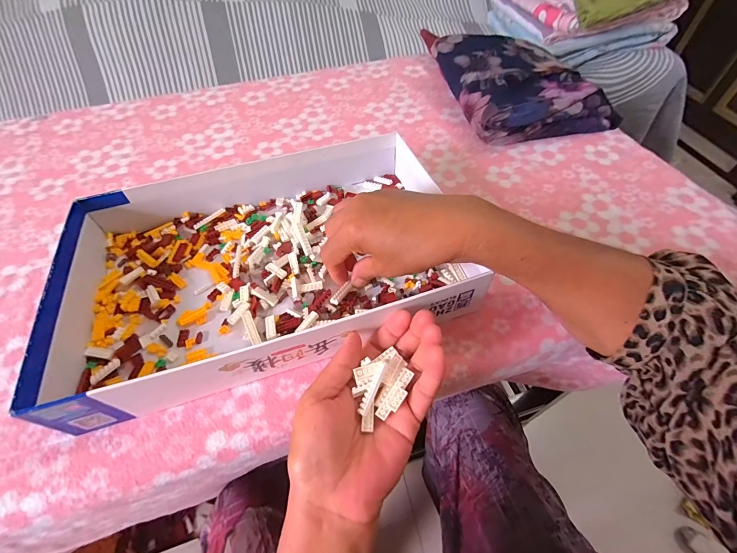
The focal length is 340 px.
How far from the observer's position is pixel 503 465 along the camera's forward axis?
17.58 inches

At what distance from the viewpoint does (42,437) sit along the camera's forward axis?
0.270 metres

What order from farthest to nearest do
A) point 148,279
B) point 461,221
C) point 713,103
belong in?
point 713,103
point 148,279
point 461,221

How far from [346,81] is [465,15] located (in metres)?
0.822

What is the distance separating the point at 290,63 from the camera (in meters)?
1.020

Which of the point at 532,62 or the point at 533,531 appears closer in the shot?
the point at 533,531

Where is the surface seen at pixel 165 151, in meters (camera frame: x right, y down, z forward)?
(-0.302, -0.186, 0.507)

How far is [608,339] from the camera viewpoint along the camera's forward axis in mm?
271

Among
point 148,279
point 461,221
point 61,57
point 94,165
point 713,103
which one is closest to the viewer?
point 461,221

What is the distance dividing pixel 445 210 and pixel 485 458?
37.6 cm

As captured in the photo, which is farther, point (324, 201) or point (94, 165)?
point (94, 165)

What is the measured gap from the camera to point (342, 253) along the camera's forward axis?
0.929 ft

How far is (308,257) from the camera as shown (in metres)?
0.355

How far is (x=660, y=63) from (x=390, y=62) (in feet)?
2.571

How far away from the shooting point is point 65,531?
0.292m

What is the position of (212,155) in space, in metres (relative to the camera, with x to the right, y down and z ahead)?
(-0.227, -0.176, 0.496)

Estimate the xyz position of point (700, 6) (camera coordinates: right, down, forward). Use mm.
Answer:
(1619, -1314, 1660)

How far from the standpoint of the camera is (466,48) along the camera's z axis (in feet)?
1.781

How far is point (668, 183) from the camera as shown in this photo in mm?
427

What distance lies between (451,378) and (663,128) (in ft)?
4.137

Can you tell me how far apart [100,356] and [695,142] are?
104.53 inches

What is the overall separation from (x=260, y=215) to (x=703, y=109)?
7.924ft
